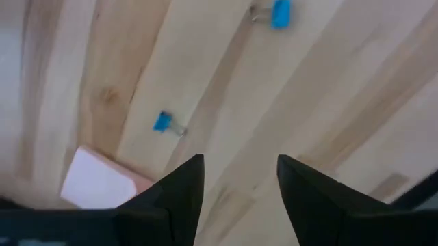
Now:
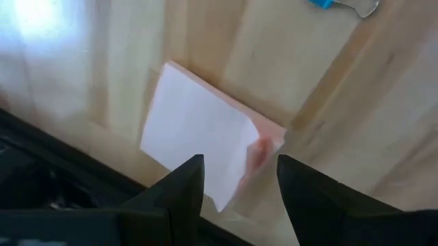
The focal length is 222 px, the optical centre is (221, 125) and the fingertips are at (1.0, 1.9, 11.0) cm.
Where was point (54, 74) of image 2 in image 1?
out of view
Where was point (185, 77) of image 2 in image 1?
[92, 157]
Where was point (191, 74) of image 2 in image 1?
[96, 154]
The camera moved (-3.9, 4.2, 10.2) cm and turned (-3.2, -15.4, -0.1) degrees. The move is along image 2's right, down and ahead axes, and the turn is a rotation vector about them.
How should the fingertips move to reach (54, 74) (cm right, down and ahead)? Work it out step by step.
In image 1: out of view, so can't triangulate
Depth by eye ≈ 16.1 cm
Right of the camera = (x - centre x) · depth / focal length = (54 - 221) · 16.1 / 222 = -12.1 cm
Down from the camera = (y - centre y) · depth / focal length = (74 - 125) · 16.1 / 222 = -3.7 cm
Offset = (right, down, depth) - fingertips = (-12.1, -3.7, 16.1) - (1.0, 1.9, 11.0) = (-13.1, -5.6, 5.1) cm
Is that point where the fingertips would close? no
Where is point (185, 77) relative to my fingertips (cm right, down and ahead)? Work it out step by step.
In image 1: (92, 157)
Lens distortion: small
Corrected for the turn = (92, 157) rotated by (3.2, 15.4, 0.1) degrees = (163, 142)
Disparity in y = 142 - 77 = 65 px
Pixels from centre = 142 - 125 = 17 px
Depth = (focal length · move down - pixels from centre · move ahead) / disparity = (222 · 4.2 - 17 · 10.2) / 65 = (932.4 - 173.4) / 65 = 759 / 65 = 11.7 cm
Right of the camera = (x - centre x) · depth / focal length = (185 - 221) · 11.7 / 222 = -1.9 cm
Down from the camera = (y - centre y) · depth / focal length = (77 - 125) · 11.7 / 222 = -2.5 cm
Offset = (right, down, depth) - fingertips = (-1.9, -2.5, 11.7) - (1.0, 1.9, 11.0) = (-2.9, -4.4, 0.7) cm
Is that point where the fingertips would close? no
